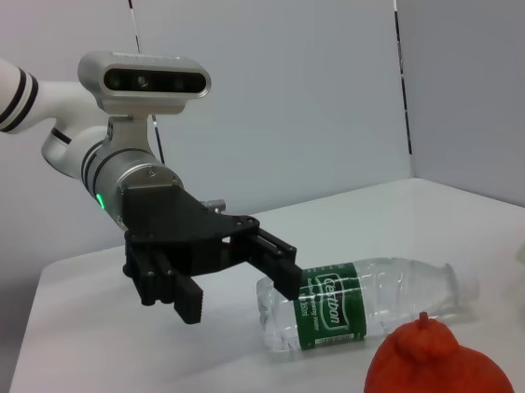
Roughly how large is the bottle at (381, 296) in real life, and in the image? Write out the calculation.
Physical size ≈ 17.5 cm
Opposite edges: (260, 317), (476, 280)
Apparent size = √((476 - 260)² + (317 - 280)²) = 219 px
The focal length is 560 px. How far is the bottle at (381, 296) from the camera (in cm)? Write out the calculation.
Depth = focal length · physical size / apparent size = 560 · 17.5 / 219 = 44.7 cm
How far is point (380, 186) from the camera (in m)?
0.943
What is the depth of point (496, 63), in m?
0.713
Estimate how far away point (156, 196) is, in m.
0.381
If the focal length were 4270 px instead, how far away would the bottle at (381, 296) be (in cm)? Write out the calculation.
Depth = focal length · physical size / apparent size = 4270 · 17.5 / 219 = 341.2 cm
